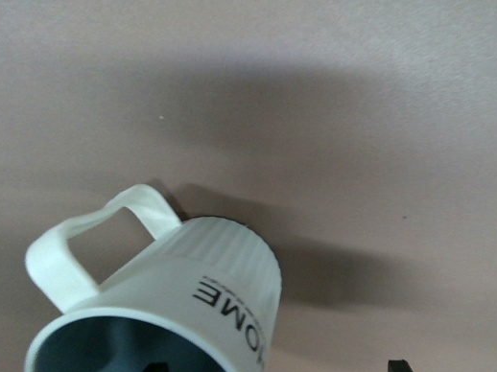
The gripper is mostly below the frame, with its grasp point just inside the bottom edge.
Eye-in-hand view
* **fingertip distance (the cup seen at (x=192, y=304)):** 5.4cm
